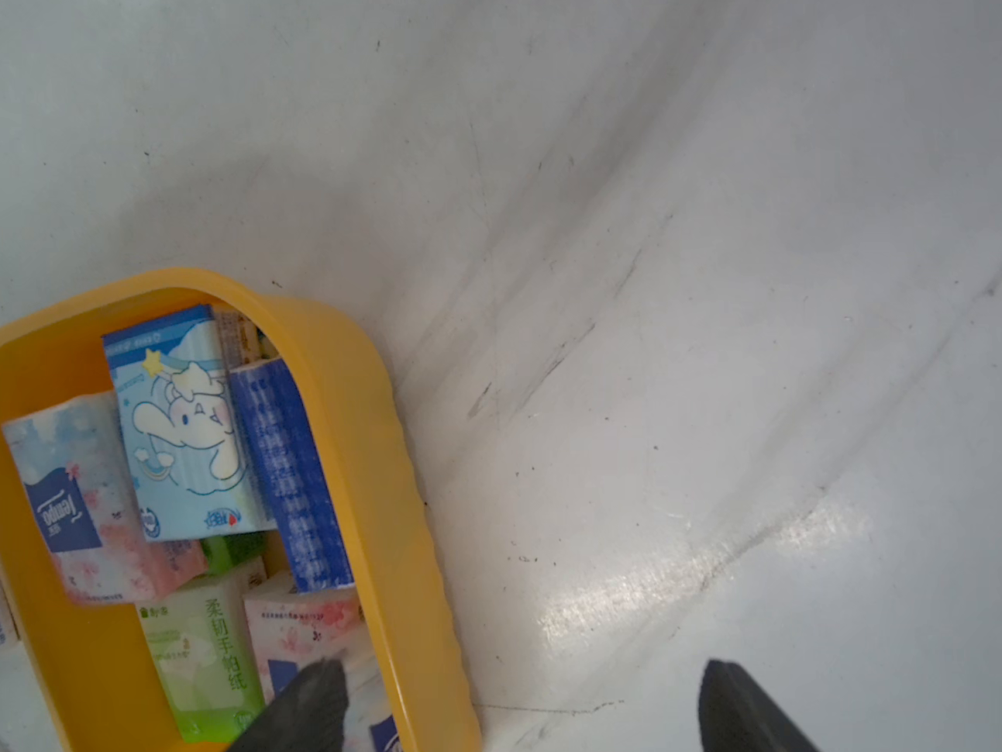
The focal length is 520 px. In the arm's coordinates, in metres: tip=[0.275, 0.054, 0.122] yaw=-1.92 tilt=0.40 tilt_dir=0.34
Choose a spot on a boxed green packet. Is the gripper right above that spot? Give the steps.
Boxed green packet: at (194, 625)
Where the gripper would land: (602, 491)
Error right in the image ~ -0.171 m
Error up in the image ~ -0.063 m
Image right, in the arm's axes = (cos(yaw), sin(yaw)) = (cos(-1.92), sin(-1.92)) = (-0.342, -0.940)
Image up, in the arm's axes = (-sin(yaw), cos(yaw)) = (0.940, -0.342)
Move = error right * image right + error up * image up = -0.171 * (-0.342, -0.940) + (-0.063) * (0.940, -0.342) = (-0.001, 0.182) m
New position = tip + move = (0.275, 0.054) + (-0.001, 0.182) = (0.274, 0.236) m
Length of the move = sqrt((-0.001)**2 + 0.182**2) = 0.182 m
Lined up (within 0.02 m)? 0.182 >= 0.02, so no
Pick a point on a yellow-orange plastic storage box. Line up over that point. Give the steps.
Yellow-orange plastic storage box: at (39, 363)
Where the gripper would land: (602, 491)
Error right in the image ~ -0.201 m
Error up in the image ~ 0.044 m
Image right, in the arm's axes = (cos(yaw), sin(yaw)) = (cos(-1.92), sin(-1.92)) = (-0.342, -0.940)
Image up, in the arm's axes = (-sin(yaw), cos(yaw)) = (0.940, -0.342)
Move = error right * image right + error up * image up = -0.201 * (-0.342, -0.940) + 0.044 * (0.940, -0.342) = (0.110, 0.174) m
New position = tip + move = (0.275, 0.054) + (0.110, 0.174) = (0.385, 0.228) m
Length of the move = sqrt(0.110**2 + 0.174**2) = 0.206 m
Lined up before moving (within 0.02 m)? 0.206 >= 0.02, so no
